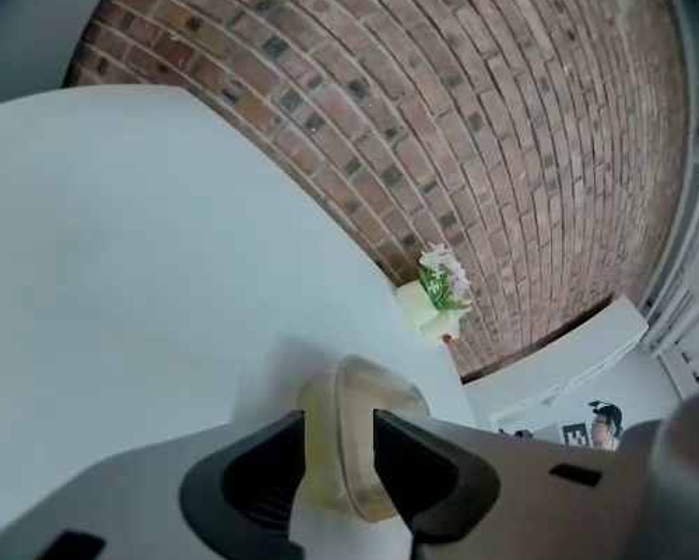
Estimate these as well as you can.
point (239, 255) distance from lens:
19.7 cm
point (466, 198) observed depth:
47.9 cm
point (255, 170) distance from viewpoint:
31.4 cm
